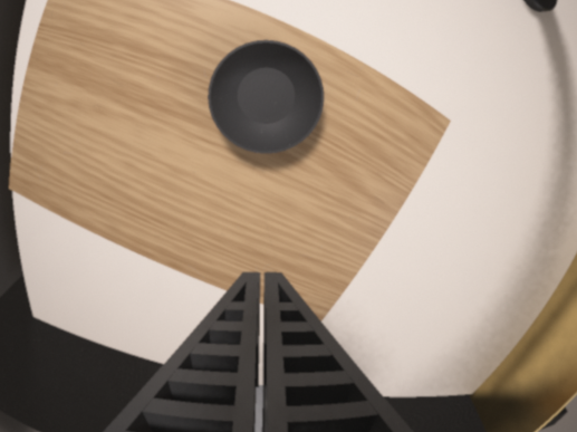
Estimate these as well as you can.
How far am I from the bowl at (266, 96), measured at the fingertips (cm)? The bowl is 30.1 centimeters away.
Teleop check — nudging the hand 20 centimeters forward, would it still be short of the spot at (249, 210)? yes
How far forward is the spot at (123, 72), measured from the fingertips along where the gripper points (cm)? Roughly 30.0 centimeters ahead of the tips.
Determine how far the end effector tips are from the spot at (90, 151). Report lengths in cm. Close to 38.9 centimeters.
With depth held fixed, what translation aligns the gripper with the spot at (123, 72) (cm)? You'd go 17.9 centimeters to the left and 10.3 centimeters up.
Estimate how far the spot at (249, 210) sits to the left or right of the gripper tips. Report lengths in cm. 1.8 centimeters to the left, more or less.
